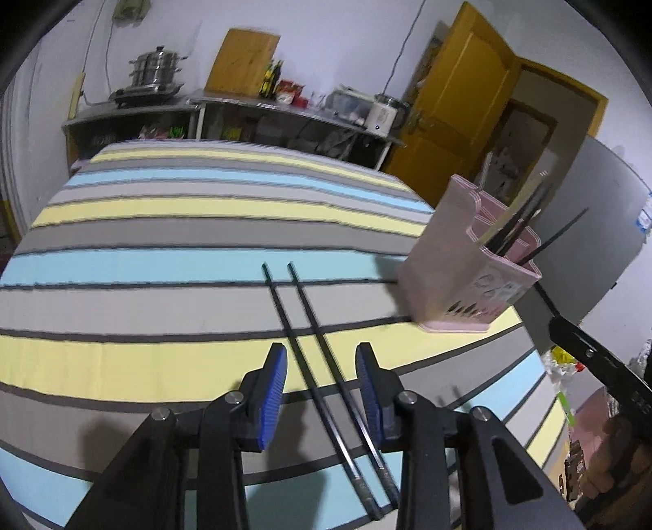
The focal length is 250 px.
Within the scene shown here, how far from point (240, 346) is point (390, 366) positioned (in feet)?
0.413

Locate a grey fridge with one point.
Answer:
(587, 228)

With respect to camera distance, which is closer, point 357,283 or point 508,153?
point 357,283

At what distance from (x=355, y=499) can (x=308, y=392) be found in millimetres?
87

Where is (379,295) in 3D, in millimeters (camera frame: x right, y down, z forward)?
(61, 11, 265)

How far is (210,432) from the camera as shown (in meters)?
0.058

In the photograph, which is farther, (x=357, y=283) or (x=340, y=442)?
(x=357, y=283)

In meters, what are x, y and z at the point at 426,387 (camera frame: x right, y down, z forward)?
(0.093, 0.092, 0.200)

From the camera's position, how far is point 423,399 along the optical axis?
0.242 feet

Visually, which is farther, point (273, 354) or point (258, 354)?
point (258, 354)

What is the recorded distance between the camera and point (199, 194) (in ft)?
0.946

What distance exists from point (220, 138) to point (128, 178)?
1183 millimetres

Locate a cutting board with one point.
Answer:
(243, 61)

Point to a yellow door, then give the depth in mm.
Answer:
[457,110], 1203 mm

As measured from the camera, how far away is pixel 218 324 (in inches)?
7.10

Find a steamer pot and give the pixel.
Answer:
[155, 69]

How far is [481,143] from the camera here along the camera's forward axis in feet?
4.793

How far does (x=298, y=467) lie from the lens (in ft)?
0.419

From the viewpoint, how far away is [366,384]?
0.090 metres

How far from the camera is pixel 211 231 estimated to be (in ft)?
0.816

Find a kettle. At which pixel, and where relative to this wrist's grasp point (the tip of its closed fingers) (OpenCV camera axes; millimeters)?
(383, 114), offset (320, -941, 952)

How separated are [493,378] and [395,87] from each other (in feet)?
6.251
